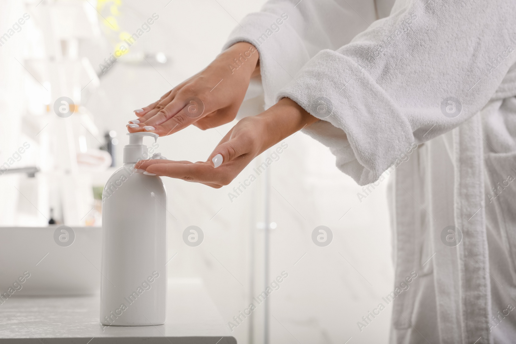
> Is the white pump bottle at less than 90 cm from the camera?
yes
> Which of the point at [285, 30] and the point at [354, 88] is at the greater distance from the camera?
point at [285, 30]
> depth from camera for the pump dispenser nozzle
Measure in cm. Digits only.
63.7
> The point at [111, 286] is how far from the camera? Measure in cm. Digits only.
60.8
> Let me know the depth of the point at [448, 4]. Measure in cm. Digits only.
63.1
